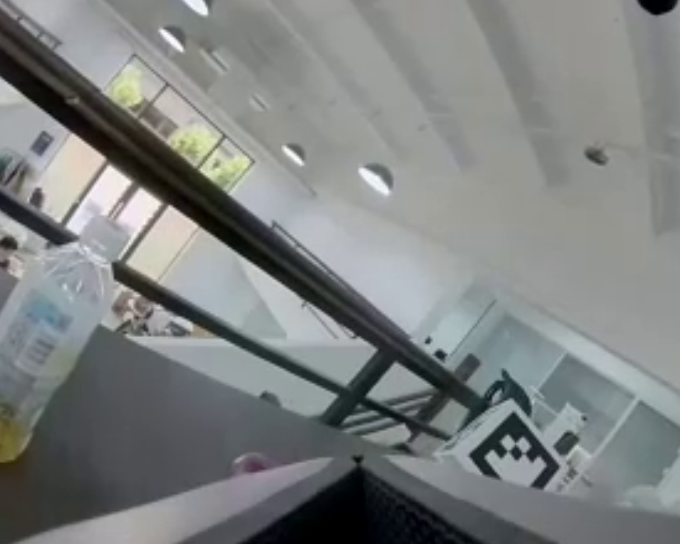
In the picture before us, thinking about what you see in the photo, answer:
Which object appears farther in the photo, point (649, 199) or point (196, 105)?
point (196, 105)

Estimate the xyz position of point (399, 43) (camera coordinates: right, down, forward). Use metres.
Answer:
(0.672, -2.682, 3.936)

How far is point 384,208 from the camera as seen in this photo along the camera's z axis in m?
6.464

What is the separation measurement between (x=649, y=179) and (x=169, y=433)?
12.372 ft

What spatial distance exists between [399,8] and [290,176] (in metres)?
4.585

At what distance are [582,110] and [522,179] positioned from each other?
167.1 cm

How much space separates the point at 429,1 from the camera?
3.120m

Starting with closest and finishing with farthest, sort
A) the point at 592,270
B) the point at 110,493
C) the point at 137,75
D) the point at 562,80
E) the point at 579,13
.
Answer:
the point at 110,493, the point at 579,13, the point at 562,80, the point at 592,270, the point at 137,75

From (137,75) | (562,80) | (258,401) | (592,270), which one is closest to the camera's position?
(258,401)

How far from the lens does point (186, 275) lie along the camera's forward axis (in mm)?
7292

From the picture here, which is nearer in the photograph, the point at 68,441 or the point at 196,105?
the point at 68,441

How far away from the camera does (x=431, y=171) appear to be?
606.8cm

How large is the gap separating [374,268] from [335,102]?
287.6cm

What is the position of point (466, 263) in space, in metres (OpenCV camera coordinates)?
(1.679, -0.117, 4.808)

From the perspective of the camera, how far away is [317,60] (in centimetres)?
511.7

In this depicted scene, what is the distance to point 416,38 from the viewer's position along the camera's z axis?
374.2 centimetres

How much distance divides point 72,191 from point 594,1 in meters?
7.882

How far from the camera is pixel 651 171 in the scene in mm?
2524

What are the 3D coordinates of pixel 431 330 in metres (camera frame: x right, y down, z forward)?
(1.215, 0.778, 4.841)

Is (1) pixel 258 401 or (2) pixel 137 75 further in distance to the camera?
(2) pixel 137 75

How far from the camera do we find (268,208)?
760.7 centimetres

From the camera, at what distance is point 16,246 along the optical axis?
16.370ft

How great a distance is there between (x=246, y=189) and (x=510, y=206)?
16.624 feet
